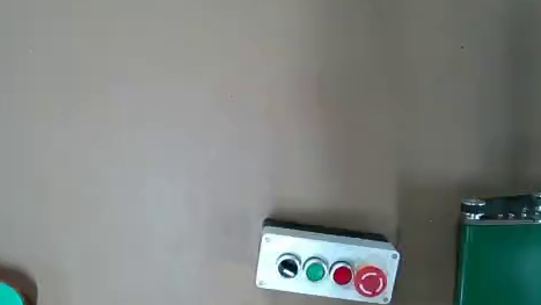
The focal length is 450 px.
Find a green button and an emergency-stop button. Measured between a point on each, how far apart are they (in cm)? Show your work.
Green button: pixel (315, 271), depth ≈ 54.5 cm
Emergency-stop button: pixel (368, 278), depth ≈ 53.5 cm
Gap across the image ≈ 6.3 cm
Depth gap = 54.5 − 53.5 = 1.0 cm
Total distance = √(gap across the image² + depth gap²) = √(6.3² + 1.0²) = 6.4 cm
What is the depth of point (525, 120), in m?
0.585
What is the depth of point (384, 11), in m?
0.562
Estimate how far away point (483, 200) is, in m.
0.559
